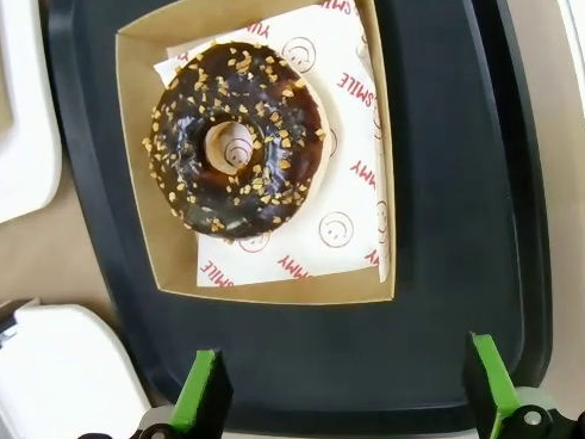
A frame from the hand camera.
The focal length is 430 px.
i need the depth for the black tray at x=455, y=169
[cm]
19.6 cm.
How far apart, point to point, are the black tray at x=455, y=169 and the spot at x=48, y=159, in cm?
25.1 cm.
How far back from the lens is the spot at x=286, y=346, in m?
0.255 m.
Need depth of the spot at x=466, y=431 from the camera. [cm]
21.5 cm.
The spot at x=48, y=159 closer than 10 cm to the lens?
No.
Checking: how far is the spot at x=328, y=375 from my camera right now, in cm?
25.0 cm.
